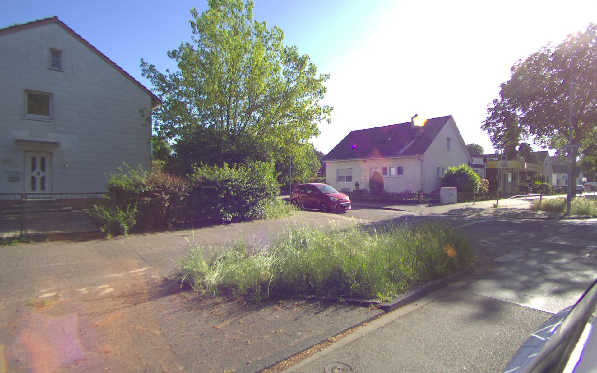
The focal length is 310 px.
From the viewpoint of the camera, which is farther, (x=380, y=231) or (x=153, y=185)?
(x=153, y=185)

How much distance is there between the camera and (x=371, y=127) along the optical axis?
1303 inches

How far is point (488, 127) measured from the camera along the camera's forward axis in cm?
2082

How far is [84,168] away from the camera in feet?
49.8

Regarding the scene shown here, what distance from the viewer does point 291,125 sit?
16.7 meters

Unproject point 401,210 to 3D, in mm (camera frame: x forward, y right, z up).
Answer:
(18477, 6426, -1580)

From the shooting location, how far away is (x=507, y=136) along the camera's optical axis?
791 inches

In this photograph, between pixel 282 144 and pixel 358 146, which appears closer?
pixel 282 144

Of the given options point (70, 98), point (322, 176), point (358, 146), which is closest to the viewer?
point (70, 98)

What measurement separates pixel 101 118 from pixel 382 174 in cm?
2103

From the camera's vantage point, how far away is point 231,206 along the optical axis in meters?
9.89

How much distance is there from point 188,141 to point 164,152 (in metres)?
1.38

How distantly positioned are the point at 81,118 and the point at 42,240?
10.4 m

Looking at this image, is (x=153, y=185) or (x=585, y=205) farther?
(x=585, y=205)

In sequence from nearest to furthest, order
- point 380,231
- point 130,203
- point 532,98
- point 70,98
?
point 380,231 < point 130,203 < point 70,98 < point 532,98

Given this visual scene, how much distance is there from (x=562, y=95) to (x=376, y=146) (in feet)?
43.2

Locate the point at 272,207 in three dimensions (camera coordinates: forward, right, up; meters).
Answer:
(12.34, -0.88, -0.94)

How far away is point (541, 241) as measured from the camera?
797 centimetres

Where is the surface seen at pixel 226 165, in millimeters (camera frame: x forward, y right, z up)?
(11925, -2636, 652)

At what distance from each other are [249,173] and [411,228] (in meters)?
5.65

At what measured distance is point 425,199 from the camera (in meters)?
20.9

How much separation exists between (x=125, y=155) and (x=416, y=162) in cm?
2040

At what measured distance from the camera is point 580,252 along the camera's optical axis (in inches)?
264
